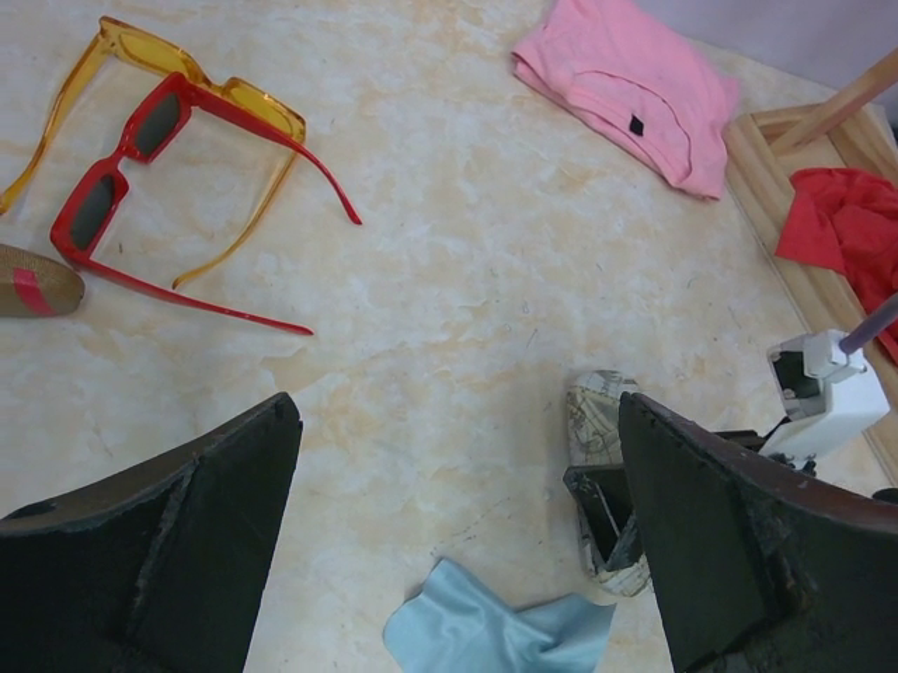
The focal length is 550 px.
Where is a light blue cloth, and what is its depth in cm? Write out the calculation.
Pixel: (453, 630)
Endpoints: (392, 616), (612, 616)
Size in pixels = 612 - 392 = 220 px
Actual size ≈ 14.3 cm
Depth = focal length · actual size / size in pixels = 550 · 14.3 / 220 = 35.8 cm
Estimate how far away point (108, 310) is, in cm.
33.5
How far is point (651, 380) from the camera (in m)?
0.465
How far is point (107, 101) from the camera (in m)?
0.378
